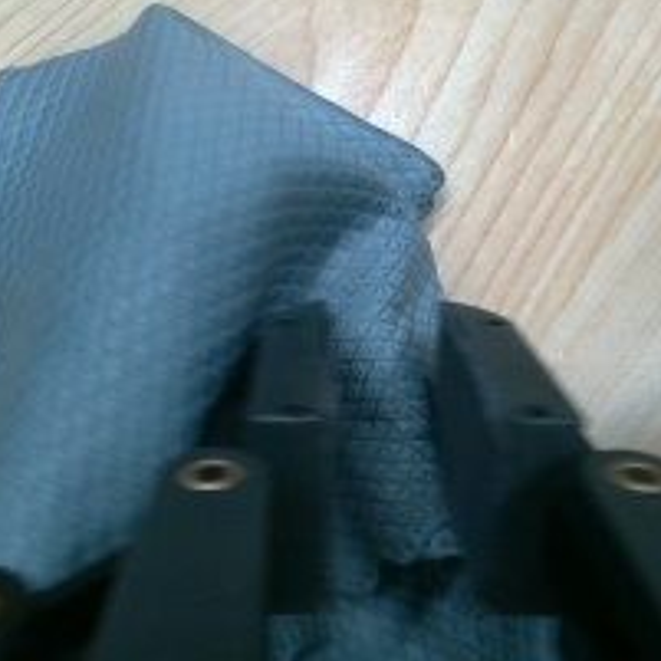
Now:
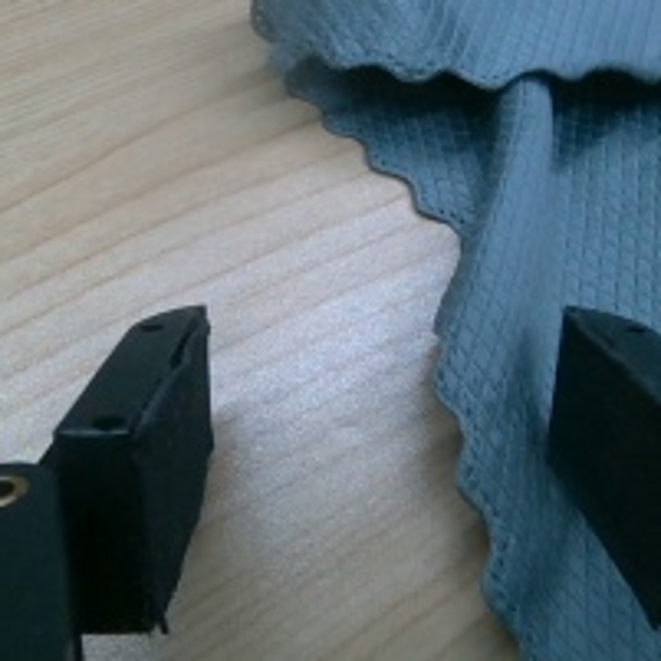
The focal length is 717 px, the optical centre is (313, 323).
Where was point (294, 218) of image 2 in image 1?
out of view
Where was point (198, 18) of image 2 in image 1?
out of view
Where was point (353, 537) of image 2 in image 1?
out of view
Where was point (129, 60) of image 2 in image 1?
out of view
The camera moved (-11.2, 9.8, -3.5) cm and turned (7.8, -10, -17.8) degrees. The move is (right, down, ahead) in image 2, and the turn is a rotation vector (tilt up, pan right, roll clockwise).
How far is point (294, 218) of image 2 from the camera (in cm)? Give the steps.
In image 1: out of view, so can't triangulate
Depth: about 13.2 cm
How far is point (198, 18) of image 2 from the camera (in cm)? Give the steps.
In image 1: out of view, so can't triangulate
Depth: about 16.2 cm
